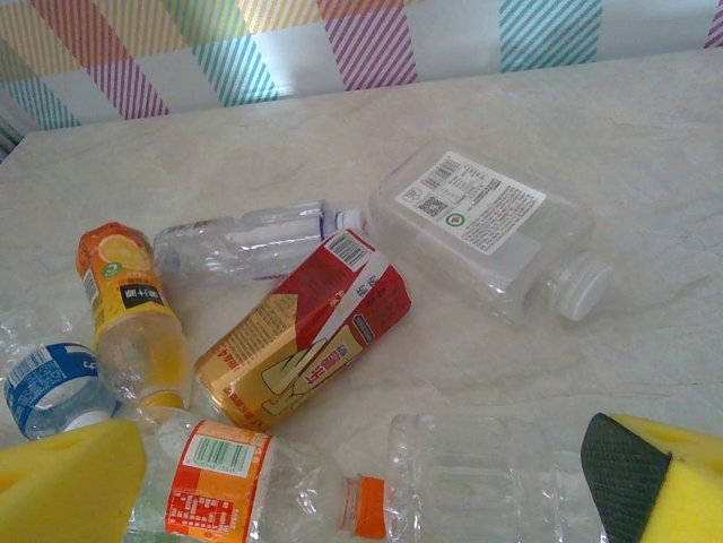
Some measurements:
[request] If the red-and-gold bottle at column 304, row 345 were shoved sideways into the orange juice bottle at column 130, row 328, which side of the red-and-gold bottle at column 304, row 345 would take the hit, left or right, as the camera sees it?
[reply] Left
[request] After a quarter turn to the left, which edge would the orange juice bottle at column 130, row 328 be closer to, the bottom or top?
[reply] Bottom
